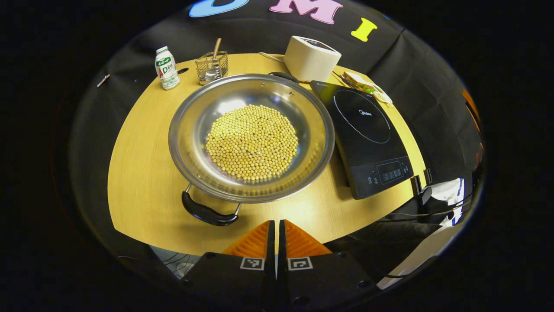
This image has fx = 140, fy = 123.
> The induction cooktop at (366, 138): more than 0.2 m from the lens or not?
yes
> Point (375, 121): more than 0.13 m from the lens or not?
yes
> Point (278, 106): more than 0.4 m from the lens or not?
no
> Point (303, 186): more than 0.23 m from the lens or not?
no
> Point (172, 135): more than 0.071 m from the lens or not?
yes
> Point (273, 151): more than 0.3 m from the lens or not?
no
